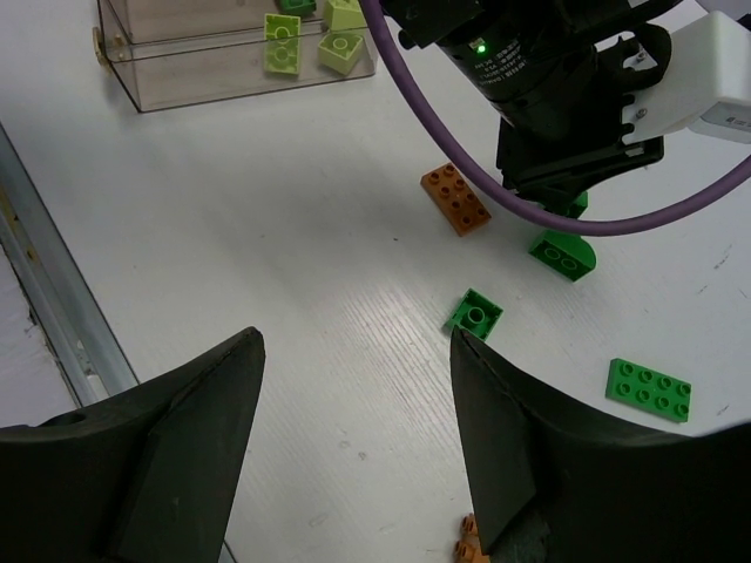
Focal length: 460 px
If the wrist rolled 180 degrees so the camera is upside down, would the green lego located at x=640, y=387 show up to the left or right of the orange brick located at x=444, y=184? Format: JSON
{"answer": "left"}
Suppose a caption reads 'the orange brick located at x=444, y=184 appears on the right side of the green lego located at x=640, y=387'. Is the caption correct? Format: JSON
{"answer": "no"}
